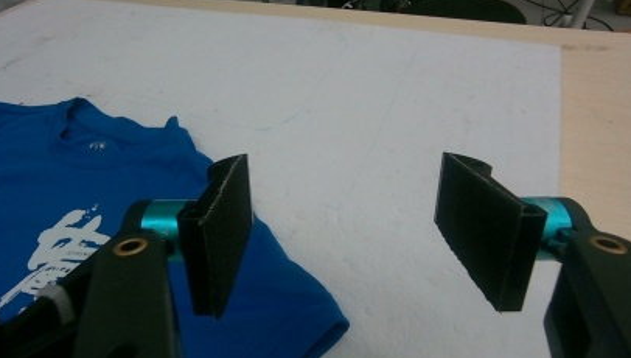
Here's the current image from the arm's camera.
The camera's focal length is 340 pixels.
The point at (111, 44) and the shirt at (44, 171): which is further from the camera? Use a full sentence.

Comparing how far the point at (111, 44) and the shirt at (44, 171) are from the camera, the farther is the point at (111, 44).

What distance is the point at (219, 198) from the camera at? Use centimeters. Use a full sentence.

The depth of the point at (219, 198) is 8.2 centimeters.

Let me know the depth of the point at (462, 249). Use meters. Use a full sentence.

Relative to the camera, the point at (462, 249) sits at a depth of 0.094 meters.

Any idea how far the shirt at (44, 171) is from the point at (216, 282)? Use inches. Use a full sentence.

The direct distance between the shirt at (44, 171) and the point at (216, 282) works out to 10.8 inches.

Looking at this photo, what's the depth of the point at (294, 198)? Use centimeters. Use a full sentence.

The z-distance from the camera to the point at (294, 198) is 22.9 centimeters.

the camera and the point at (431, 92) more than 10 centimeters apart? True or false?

true

